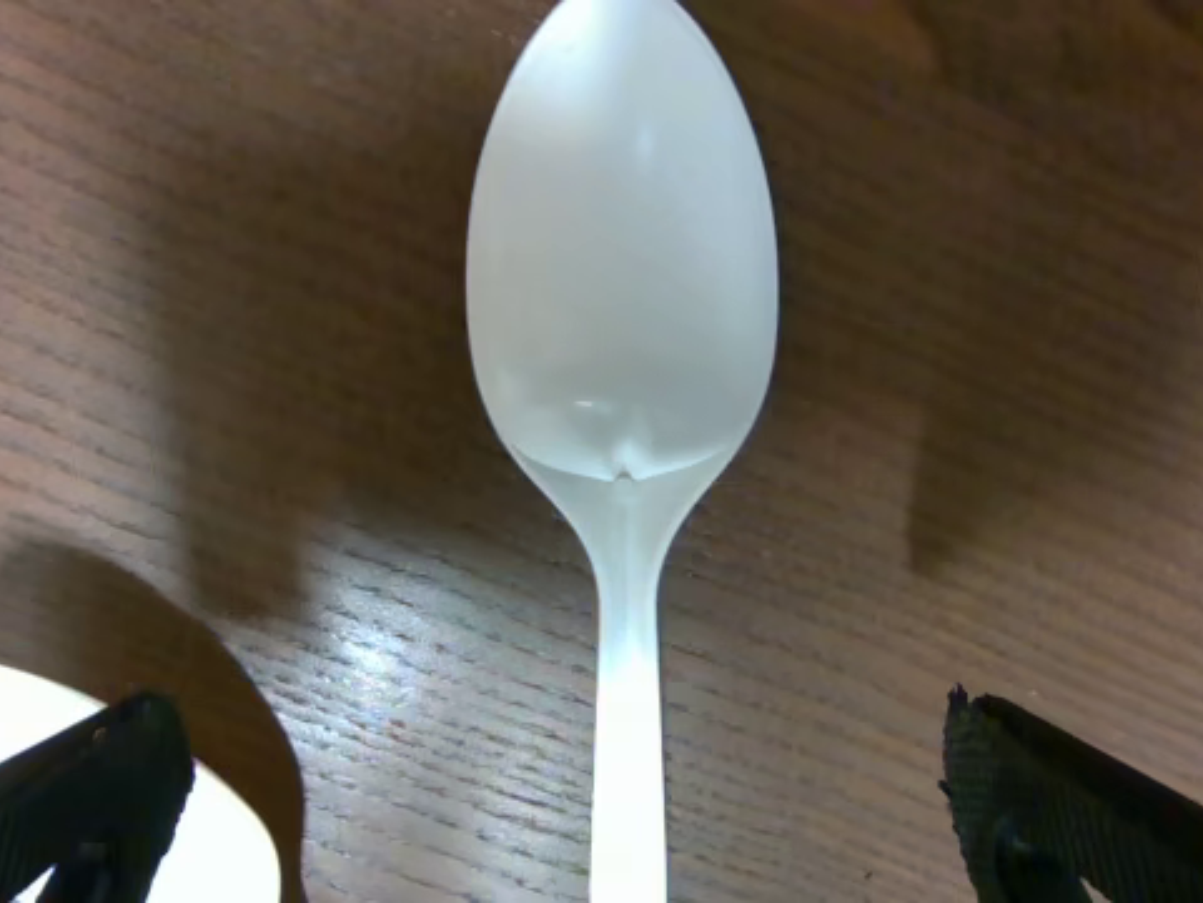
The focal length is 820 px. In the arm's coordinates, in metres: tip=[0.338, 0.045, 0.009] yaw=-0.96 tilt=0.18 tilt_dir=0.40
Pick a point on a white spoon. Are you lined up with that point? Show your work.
White spoon: at (622, 277)
Going straight down, the gripper lands at: (545, 650)
Error right in the picture ≈ 0.008 m
Error up in the picture ≈ 0.052 m
Picture right, in the arm's axes = (cos(yaw), sin(yaw)) = (cos(-0.96), sin(-0.96)) = (0.574, -0.819)
Picture up, in the arm's axes = (-sin(yaw), cos(yaw)) = (0.819, 0.574)
Move = error right × picture right + error up × picture up = 0.008 × (0.574, -0.819) + 0.052 × (0.819, 0.574) = (0.047, 0.023) m
Target = tip + move = (0.338, 0.045) + (0.047, 0.023) = (0.385, 0.068) m
Length of the move = √(0.047² + 0.023²) = 0.052 m
Lined up (within 0.02 m)? 0.052 ≥ 0.02, so no
